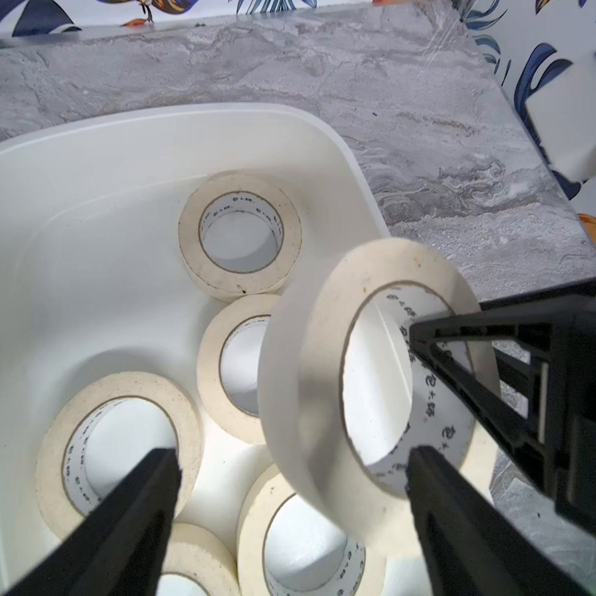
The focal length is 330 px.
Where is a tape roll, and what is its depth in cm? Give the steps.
Position in the image: (232, 193)
Edge pixels: (226, 173), (253, 293)
Apparent span = sqrt((253 - 226)^2 + (293 - 173)^2) = 123 px
True span ≈ 11.8 cm
Depth = focal length * true span / apparent span = 330 * 11.8 / 123 = 31.7 cm
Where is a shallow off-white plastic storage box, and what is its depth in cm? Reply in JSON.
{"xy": [60, 296], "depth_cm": 30.4}
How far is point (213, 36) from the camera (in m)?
0.428
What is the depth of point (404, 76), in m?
0.466
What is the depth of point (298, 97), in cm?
42.1
